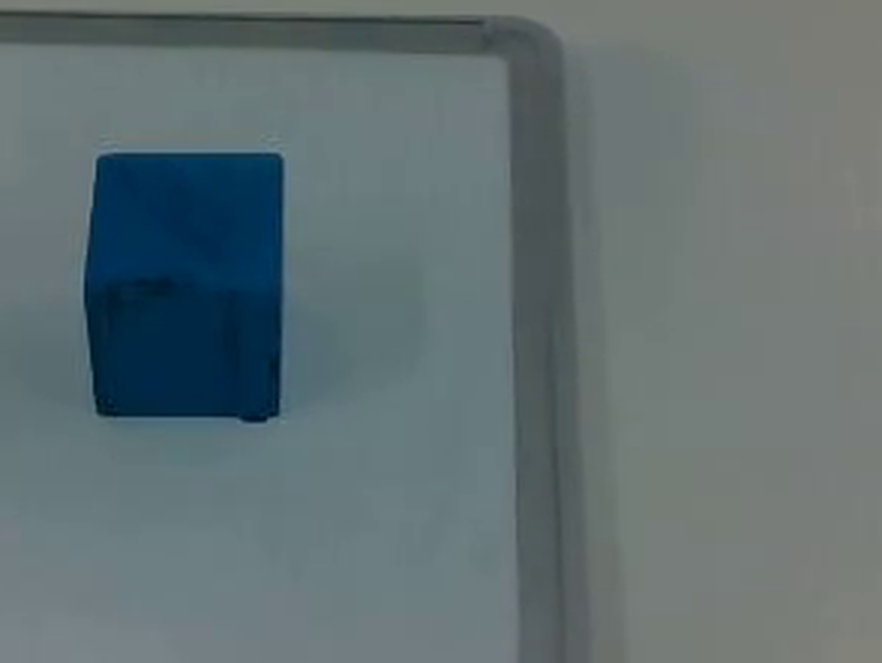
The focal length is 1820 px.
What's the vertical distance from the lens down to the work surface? The camera is at 37.1 centimetres.
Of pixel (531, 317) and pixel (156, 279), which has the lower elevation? Pixel (531, 317) is lower.
